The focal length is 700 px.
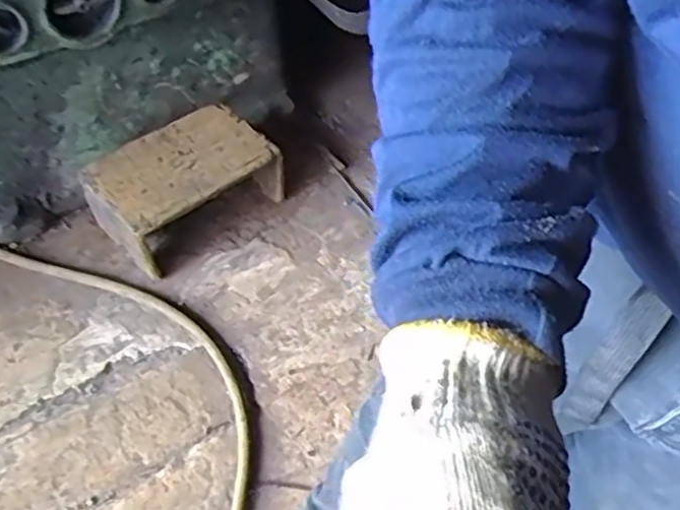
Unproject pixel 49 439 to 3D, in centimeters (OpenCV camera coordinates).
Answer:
(-44.1, 28.0, 108.6)

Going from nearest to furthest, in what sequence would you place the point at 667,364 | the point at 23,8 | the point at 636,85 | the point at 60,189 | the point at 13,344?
1. the point at 636,85
2. the point at 667,364
3. the point at 23,8
4. the point at 13,344
5. the point at 60,189

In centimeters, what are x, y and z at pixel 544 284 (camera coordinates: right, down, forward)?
(6.9, 1.0, 23.6)

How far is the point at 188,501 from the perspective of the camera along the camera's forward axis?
102.9 cm

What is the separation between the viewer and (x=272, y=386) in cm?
112.7

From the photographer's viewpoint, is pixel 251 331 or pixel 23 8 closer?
pixel 23 8

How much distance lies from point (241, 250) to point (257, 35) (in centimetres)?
39.6

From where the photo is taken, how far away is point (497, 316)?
0.23 metres

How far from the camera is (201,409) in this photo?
43.68 inches

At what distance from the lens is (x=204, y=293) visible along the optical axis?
4.037 ft

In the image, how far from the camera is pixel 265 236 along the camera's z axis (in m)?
1.31

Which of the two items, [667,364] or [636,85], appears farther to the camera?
[667,364]

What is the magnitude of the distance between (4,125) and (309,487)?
0.76m

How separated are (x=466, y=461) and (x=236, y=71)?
124.1 cm

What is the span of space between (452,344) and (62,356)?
1052 mm

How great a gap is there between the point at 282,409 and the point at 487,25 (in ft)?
3.03

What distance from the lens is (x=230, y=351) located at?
1159 mm

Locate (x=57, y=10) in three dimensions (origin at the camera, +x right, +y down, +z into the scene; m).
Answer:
(-0.385, -0.333, 0.975)

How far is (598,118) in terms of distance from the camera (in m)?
0.27

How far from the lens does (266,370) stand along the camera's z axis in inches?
44.90

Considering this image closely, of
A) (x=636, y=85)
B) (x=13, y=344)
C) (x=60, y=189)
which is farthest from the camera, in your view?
(x=60, y=189)

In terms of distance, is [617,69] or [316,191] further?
[316,191]

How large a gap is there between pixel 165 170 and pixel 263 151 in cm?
17.0
